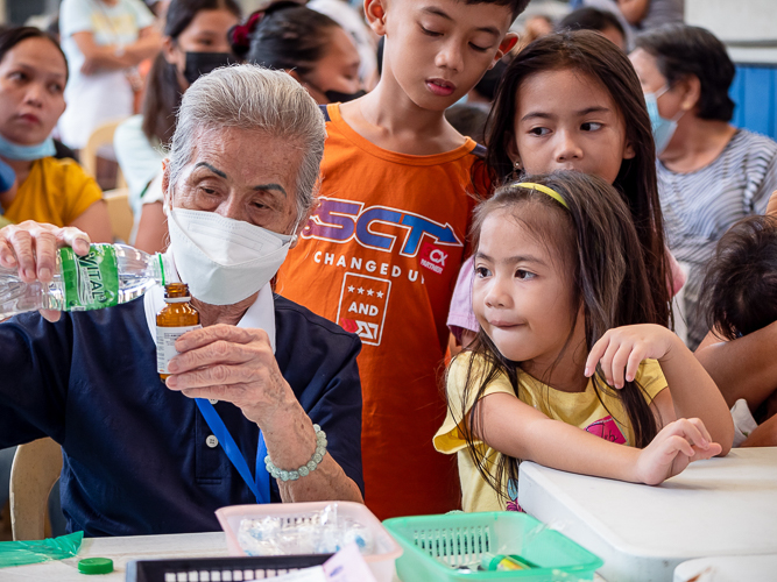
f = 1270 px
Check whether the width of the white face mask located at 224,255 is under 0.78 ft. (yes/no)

Yes.

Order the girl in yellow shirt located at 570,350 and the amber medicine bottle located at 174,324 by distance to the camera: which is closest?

The amber medicine bottle.

